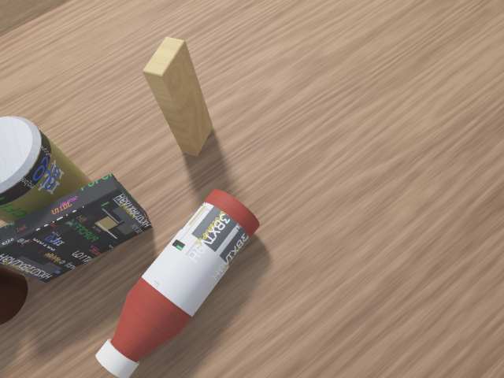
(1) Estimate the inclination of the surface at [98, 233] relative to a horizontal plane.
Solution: 90°
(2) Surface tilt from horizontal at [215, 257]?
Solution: 47°
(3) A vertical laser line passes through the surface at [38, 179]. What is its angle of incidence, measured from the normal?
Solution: 90°
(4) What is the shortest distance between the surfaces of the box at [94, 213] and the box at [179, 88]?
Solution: 0.075 m
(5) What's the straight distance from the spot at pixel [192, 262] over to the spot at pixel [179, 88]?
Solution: 0.146 m
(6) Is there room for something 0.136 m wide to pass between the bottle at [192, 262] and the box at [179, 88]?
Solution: No
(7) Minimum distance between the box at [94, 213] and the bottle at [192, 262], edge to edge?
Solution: 0.040 m
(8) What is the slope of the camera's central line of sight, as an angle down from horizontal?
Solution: 62°
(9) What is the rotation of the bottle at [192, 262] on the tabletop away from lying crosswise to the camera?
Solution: 54°
